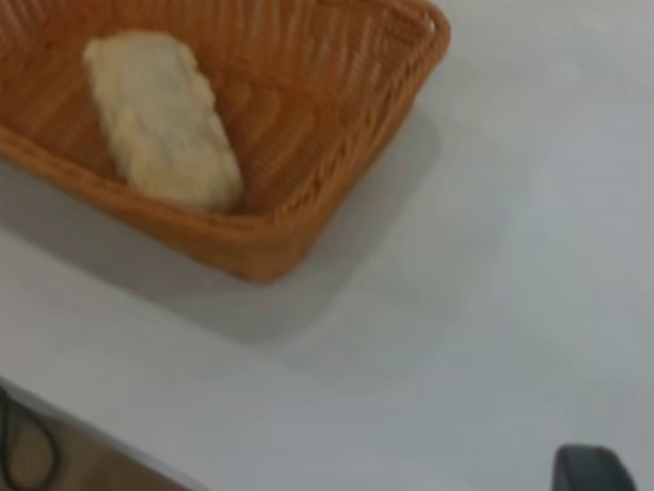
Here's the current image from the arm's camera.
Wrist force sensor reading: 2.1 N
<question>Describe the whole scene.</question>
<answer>A brown woven basket sits on a white tabletop with a pale, bread-like item inside it. The rest of the visible table is mostly empty, with a dark object poking in at the bottom right. A dark cable can be seen beyond the table's edge at the bottom left.</answer>
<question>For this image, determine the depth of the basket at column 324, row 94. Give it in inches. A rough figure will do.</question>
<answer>22 in</answer>
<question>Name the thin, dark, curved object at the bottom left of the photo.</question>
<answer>A cable</answer>
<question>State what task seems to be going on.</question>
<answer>Possibly moving food into or out of a basket</answer>
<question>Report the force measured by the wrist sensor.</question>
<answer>2.1 N</answer>
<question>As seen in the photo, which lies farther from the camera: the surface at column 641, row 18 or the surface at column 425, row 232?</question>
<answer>the surface at column 641, row 18</answer>
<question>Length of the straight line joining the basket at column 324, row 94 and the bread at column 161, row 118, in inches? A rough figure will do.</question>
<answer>4 in</answer>
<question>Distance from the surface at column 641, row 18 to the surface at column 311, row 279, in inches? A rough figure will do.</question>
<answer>12 in</answer>
